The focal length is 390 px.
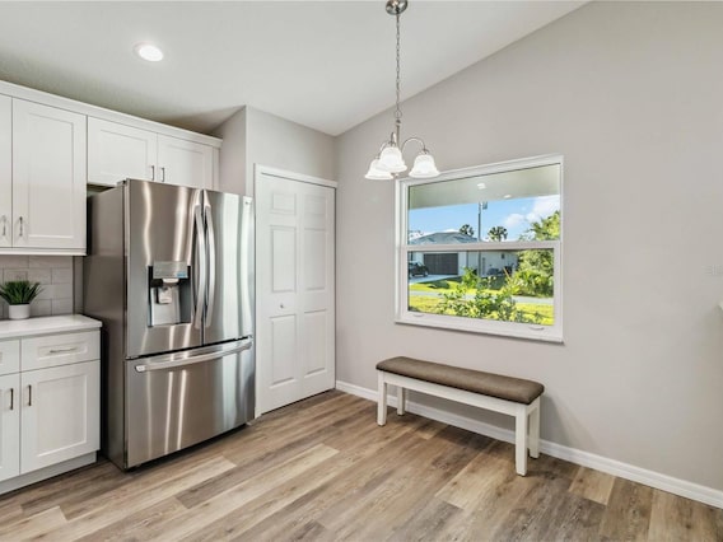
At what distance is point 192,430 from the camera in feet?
8.61

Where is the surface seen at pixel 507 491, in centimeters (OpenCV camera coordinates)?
(85, 129, 231)

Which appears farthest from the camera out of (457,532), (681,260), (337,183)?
(337,183)

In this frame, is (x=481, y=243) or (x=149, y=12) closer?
(x=149, y=12)

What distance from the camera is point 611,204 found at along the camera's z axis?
2529mm

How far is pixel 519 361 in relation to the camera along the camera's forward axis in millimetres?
2894

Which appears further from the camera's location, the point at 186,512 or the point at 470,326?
the point at 470,326

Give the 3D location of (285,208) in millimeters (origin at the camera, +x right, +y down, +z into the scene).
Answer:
(-695, -574, 3504)

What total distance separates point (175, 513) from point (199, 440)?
26.5 inches

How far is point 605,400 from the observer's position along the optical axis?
256 cm

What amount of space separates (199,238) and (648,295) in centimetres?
289

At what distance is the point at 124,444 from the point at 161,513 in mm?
577

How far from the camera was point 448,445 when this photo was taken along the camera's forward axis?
113 inches

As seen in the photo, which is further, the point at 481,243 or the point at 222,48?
the point at 481,243

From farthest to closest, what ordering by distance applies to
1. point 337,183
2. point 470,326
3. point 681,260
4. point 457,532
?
point 337,183 → point 470,326 → point 681,260 → point 457,532

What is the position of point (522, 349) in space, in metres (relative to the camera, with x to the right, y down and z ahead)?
(1.17, 0.57, 2.88)

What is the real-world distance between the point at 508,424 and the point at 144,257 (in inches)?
110

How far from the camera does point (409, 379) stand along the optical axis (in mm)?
3037

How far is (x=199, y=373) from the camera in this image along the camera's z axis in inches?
105

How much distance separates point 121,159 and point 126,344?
54.5 inches

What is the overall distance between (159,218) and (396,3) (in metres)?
1.98

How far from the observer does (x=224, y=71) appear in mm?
2721

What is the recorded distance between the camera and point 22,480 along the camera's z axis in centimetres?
217
